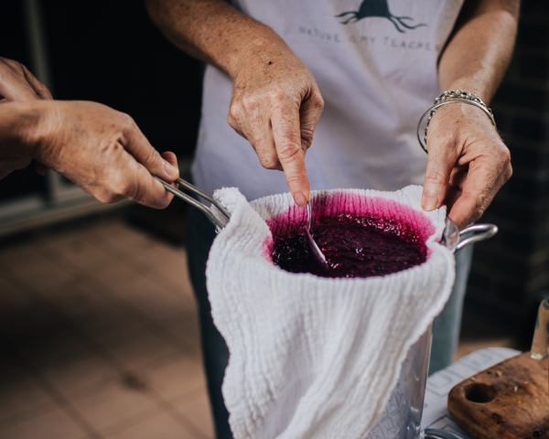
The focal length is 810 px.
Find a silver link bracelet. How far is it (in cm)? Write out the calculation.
Location: (451, 100)
Edges: (417, 126), (478, 96)
Apparent size = √((478 - 417)² + (126 - 96)²) = 68 px
Physical size ≈ 6.5 cm
Distance = focal length × physical size / apparent size = 810 × 6.5 / 68 = 77.4 cm
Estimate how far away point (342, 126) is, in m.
0.926
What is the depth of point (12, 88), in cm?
72.9
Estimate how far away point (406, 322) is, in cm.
58.3
